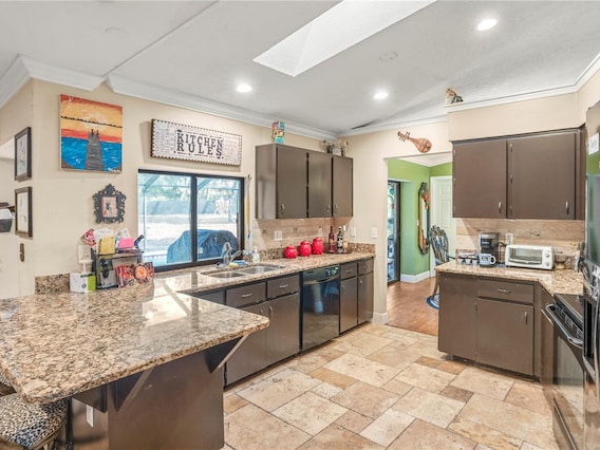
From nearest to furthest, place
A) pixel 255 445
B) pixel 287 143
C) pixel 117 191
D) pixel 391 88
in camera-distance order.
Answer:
1. pixel 255 445
2. pixel 117 191
3. pixel 391 88
4. pixel 287 143

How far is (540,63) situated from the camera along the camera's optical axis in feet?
10.2

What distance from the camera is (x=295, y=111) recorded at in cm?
407

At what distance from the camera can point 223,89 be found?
3.30 metres

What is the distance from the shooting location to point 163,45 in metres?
2.51

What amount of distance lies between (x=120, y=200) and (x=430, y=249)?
21.4 ft

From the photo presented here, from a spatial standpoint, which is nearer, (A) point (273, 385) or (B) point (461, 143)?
(A) point (273, 385)

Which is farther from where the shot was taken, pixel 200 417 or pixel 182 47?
pixel 182 47

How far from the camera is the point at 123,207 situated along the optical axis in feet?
9.85

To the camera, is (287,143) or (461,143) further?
(287,143)

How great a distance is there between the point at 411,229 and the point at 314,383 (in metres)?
4.72

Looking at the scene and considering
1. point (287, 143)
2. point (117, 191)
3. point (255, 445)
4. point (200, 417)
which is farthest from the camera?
point (287, 143)

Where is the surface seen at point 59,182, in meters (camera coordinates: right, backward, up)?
(-1.76, -2.68, 0.31)

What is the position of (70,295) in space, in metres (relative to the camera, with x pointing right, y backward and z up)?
(-1.59, -2.54, -0.49)

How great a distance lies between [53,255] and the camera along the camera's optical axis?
266 cm

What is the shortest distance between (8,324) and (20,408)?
51 cm

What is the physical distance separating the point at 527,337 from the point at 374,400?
147 cm

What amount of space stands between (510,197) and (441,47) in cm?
159

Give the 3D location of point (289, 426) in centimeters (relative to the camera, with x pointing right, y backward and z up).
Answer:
(-7, -253, -142)

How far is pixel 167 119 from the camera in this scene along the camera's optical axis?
3286 mm

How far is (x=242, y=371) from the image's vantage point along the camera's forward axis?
3124mm

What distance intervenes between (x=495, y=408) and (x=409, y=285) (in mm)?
4276

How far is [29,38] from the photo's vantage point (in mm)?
2265
